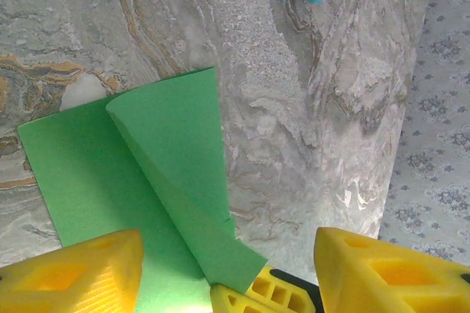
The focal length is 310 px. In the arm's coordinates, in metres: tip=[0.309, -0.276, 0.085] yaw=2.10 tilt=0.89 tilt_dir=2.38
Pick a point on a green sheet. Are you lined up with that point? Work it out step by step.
Green sheet: at (129, 160)
Spot straight below the gripper: (108, 185)
Offset right in the image ≈ 0.011 m
Offset up in the image ≈ 0.009 m
Image right, in the arm's axes = (cos(yaw), sin(yaw)) = (cos(2.10), sin(2.10)) = (-0.505, 0.863)
Image up, in the arm's axes = (-sin(yaw), cos(yaw)) = (-0.863, -0.505)
Move = offset right · image right + offset up · image up = 0.011 · (-0.505, 0.863) + 0.009 · (-0.863, -0.505) = (-0.013, 0.005) m
Target = tip + move = (0.309, -0.276) + (-0.013, 0.005) = (0.296, -0.271) m
Distance to move = √((-0.013)² + 0.005²) = 0.014 m
Lined up (within 0.02 m)? 0.014 < 0.02, so yes
